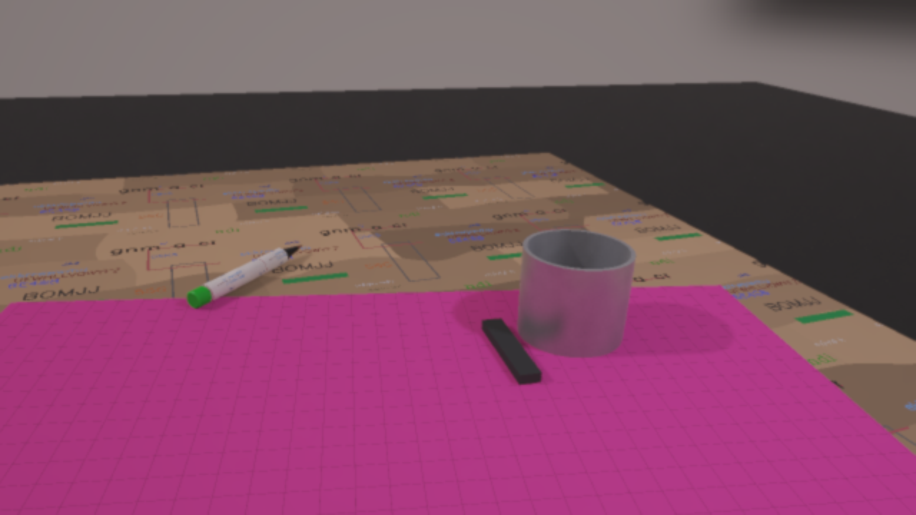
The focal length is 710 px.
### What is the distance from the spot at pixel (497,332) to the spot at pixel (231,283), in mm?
186

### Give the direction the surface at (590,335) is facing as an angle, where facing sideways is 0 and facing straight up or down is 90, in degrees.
1

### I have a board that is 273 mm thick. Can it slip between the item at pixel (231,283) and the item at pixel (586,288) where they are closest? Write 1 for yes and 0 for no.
0

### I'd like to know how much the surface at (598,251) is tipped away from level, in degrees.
90

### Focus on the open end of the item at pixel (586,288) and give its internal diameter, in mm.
63

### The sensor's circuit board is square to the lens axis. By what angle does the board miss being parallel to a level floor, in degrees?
68

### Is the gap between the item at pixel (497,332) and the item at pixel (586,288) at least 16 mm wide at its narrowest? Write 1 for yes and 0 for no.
0

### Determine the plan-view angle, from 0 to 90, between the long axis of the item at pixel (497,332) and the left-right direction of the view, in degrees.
73

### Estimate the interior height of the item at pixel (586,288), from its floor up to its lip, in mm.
48

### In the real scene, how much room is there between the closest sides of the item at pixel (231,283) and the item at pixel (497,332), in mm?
167

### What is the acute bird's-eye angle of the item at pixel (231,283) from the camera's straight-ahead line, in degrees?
25

